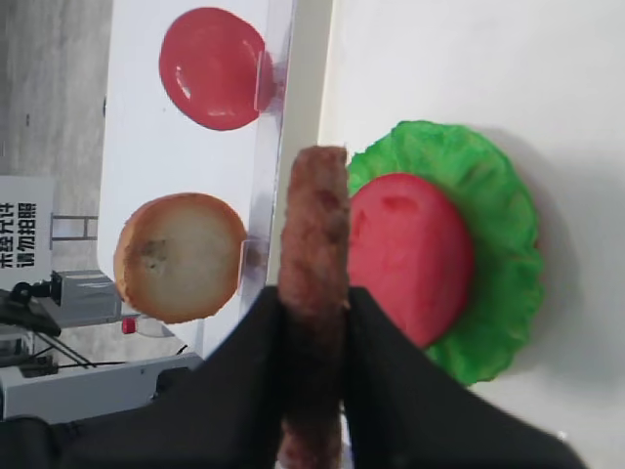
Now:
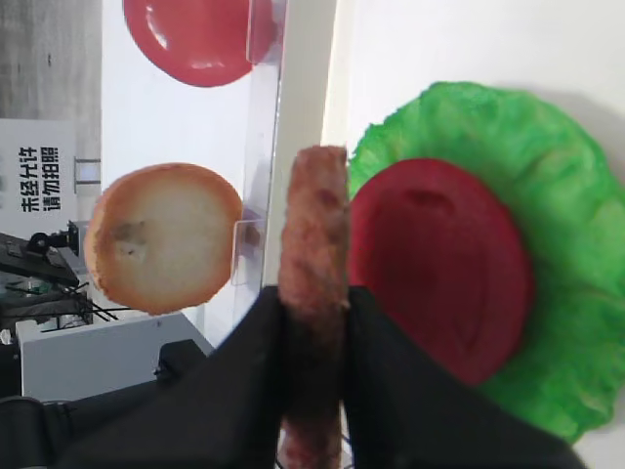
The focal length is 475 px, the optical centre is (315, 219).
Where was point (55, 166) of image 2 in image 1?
[31, 222]
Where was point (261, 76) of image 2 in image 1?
[264, 124]
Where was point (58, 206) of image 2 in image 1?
[32, 263]
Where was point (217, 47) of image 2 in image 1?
[230, 100]
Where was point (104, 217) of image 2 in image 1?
[133, 234]
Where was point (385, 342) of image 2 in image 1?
on the gripper
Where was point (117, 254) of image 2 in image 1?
[142, 267]
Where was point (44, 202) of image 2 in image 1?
[18, 258]
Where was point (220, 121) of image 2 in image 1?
[222, 163]
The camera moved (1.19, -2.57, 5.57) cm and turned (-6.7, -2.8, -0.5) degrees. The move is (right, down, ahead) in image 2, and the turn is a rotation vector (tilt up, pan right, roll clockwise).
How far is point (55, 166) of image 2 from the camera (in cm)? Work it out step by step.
Same point in image 1: (31, 222)
Lens distortion: small
With the camera's turn undone = (31, 222) rotated by (6.7, 2.8, 0.5) degrees = (60, 165)
Parallax in x = 60 - 55 = 5 px, too small to triangulate
Depth by eye ~ 330.0 cm
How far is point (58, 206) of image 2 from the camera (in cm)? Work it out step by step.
Same point in image 1: (32, 263)
Lens distortion: small
With the camera's turn undone = (32, 263) rotated by (6.7, 2.8, 0.5) degrees = (63, 205)
Parallax in x = 63 - 58 = 5 px, too small to triangulate
Depth by eye ~ 328.7 cm
